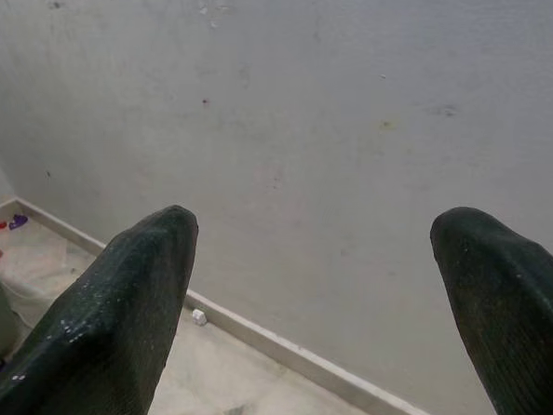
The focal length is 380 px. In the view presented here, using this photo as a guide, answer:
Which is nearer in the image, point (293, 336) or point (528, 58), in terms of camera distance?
point (528, 58)

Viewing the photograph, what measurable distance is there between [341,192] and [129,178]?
23.62 inches

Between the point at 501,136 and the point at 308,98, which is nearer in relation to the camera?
the point at 501,136

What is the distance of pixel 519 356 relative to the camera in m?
0.065

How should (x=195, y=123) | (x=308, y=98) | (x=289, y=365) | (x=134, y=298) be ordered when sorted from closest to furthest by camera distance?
(x=134, y=298)
(x=308, y=98)
(x=195, y=123)
(x=289, y=365)

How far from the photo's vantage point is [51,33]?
0.862 meters

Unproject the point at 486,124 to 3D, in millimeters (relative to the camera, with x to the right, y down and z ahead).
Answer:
(235, -93, 412)

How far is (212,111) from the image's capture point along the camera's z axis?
67.3 cm

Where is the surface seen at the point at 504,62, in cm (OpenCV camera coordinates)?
(23.3, -14.8, 37.6)

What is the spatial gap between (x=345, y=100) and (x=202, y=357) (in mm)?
756

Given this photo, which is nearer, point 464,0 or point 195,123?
point 464,0

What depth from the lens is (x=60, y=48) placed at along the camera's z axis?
2.854 feet

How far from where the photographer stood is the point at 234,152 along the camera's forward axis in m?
0.692

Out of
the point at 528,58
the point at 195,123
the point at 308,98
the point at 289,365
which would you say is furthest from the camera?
the point at 289,365

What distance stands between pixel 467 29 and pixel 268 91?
0.940ft

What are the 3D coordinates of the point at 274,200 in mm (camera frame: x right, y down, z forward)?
(-3, -13, 689)

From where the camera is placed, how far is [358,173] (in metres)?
0.546

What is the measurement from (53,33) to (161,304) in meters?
1.013

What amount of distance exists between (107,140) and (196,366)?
0.607m

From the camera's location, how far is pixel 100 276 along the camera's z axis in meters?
0.065

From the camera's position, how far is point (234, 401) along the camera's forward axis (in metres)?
0.859

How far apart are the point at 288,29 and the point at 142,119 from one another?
440 millimetres

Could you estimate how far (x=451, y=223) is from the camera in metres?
0.092
